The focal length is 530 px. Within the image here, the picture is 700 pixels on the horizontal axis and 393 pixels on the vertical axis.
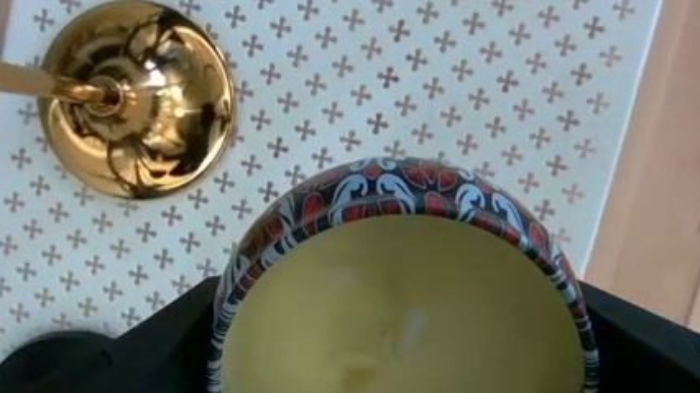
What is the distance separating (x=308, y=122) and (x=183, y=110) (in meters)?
0.041

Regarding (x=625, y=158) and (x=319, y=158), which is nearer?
(x=319, y=158)

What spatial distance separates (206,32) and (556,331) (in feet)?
0.481

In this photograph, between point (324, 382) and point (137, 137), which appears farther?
point (137, 137)

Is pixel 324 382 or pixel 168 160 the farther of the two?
pixel 168 160

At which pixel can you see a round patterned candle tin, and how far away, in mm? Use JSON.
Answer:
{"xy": [398, 357], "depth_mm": 87}

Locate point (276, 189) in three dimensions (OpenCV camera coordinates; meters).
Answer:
(-0.025, -0.002, 0.186)

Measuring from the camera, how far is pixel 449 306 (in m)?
0.084

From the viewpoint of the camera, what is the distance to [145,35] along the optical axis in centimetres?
17.1

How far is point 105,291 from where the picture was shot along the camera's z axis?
190 mm

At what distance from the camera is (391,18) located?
179mm

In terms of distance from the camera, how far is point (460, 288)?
8.3 centimetres

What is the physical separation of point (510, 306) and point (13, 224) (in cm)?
17.9

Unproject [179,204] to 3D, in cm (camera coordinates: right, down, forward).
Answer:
(-5.9, 0.3, 18.7)

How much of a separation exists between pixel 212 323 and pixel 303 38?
0.392 feet

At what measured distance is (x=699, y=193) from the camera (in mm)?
321

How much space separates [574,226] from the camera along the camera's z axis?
0.184m

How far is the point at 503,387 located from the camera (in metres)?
0.086
